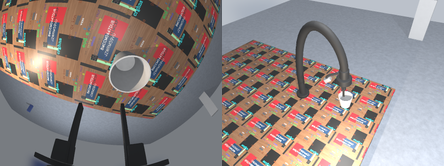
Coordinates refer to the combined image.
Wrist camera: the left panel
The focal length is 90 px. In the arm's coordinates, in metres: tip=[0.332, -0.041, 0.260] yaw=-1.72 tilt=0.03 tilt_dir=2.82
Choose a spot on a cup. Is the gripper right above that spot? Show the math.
Cup: pixel (129, 72)
Spot straight below the gripper: (106, 60)
Gap right in the image ≈ 0.067 m
Gap up in the image ≈ -0.030 m
Image right, in the arm's axes = (cos(yaw), sin(yaw)) = (cos(-1.72), sin(-1.72)) = (-0.149, -0.989)
Image up, in the arm's axes = (-sin(yaw), cos(yaw)) = (0.989, -0.149)
Move = gap right * image right + gap up * image up = 0.067 * (-0.149, -0.989) + (-0.030) * (0.989, -0.149) = (-0.040, -0.062) m
Goal = tip + move = (0.332, -0.041) + (-0.040, -0.062) = (0.292, -0.103) m
Distance to move = sqrt((-0.040)^2 + (-0.062)^2) = 0.074 m
Lined up (within 0.02 m)? 0.074 >= 0.02, so no
